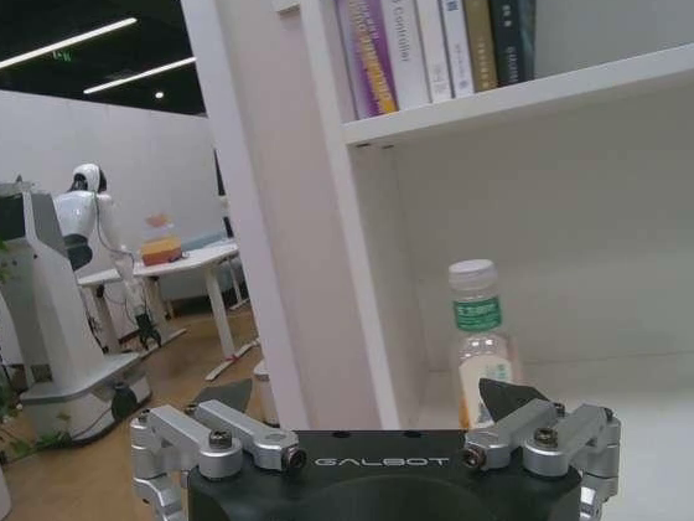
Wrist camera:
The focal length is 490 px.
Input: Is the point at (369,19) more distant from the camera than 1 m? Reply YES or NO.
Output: NO
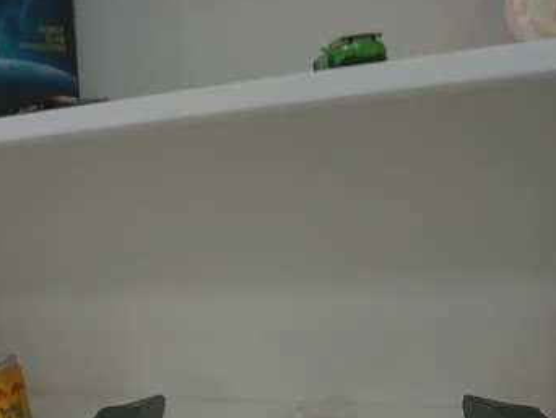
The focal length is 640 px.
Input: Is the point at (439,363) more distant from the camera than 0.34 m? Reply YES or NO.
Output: YES
